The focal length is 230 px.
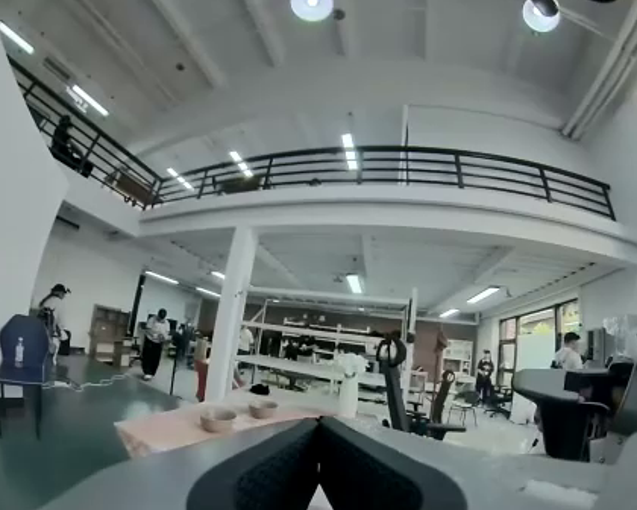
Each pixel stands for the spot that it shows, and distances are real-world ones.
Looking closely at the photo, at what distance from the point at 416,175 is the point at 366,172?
0.686 meters

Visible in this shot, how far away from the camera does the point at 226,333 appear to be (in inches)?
96.04

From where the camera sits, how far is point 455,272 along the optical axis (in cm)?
387.6

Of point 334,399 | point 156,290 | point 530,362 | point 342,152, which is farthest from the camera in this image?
point 156,290

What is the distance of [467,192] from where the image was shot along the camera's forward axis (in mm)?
2338

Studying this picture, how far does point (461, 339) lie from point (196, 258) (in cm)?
703.1

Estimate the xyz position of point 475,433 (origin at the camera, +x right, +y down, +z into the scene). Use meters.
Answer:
(2.774, 2.947, 2.729)

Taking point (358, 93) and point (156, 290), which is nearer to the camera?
point (358, 93)

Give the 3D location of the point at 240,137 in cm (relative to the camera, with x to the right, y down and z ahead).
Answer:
(-222.7, -348.0, 637.2)

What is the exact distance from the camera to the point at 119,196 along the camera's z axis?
3.485 m

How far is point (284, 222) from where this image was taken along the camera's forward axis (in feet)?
9.244

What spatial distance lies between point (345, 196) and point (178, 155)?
23.409ft

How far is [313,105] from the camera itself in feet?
13.097

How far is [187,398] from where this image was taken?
2.973 m

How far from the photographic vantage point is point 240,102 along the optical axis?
14.852 feet

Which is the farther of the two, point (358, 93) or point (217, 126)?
point (217, 126)

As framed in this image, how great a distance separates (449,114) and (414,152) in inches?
52.49

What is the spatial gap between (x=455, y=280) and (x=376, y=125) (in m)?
4.142

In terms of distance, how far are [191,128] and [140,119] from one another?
2.548 m

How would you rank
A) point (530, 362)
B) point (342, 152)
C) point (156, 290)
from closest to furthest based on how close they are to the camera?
point (342, 152), point (530, 362), point (156, 290)

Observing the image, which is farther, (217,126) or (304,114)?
(304,114)

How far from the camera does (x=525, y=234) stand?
2080 millimetres

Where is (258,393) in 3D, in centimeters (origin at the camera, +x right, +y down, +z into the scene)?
(-70.8, 158.5, 228.7)
